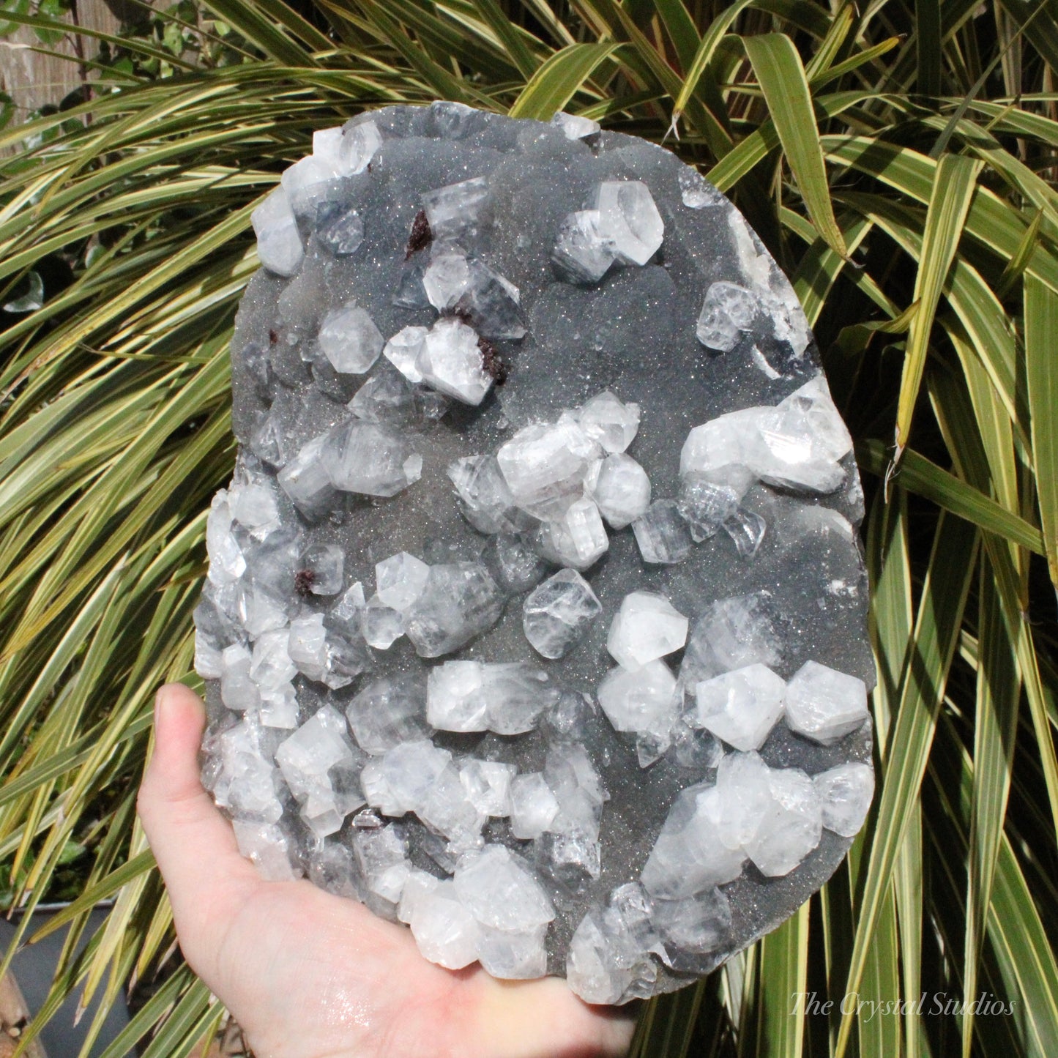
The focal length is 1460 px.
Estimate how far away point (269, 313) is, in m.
0.593
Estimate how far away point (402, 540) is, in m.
0.559
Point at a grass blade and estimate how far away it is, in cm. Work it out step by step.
Pixel: (934, 275)
Endpoints: (894, 459), (960, 154)
Size in pixels = sqrt((960 - 894)^2 + (459 - 154)^2) = 312 px
Real size ≈ 11.5 cm
Distance from the camera = focal length * real size / size in pixels = 1460 * 11.5 / 312 = 53.8 cm
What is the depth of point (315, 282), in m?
0.566
